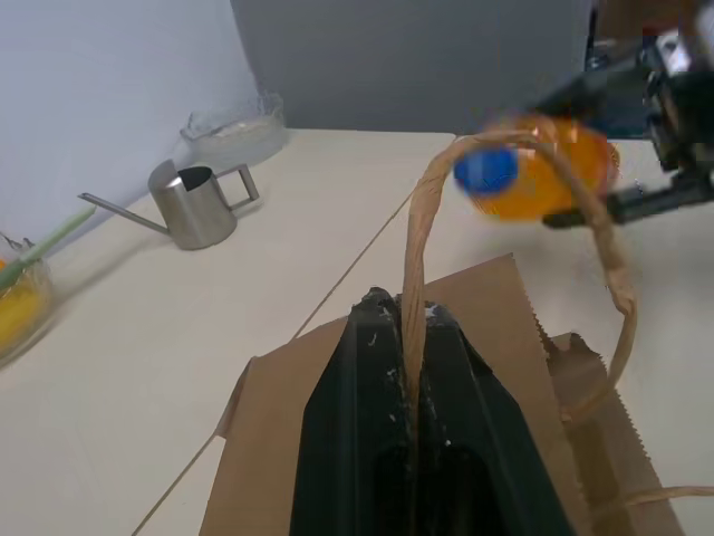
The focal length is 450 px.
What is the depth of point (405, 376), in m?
0.067
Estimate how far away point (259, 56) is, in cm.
77.6
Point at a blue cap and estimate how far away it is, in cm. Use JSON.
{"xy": [486, 172], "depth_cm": 23.3}
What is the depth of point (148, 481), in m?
0.269
